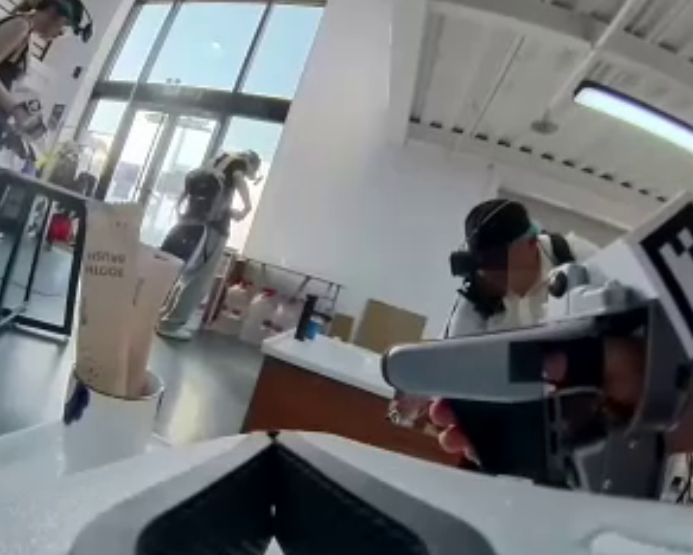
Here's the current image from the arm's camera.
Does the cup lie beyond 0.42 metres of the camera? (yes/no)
No.
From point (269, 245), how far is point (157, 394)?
3.52 metres.
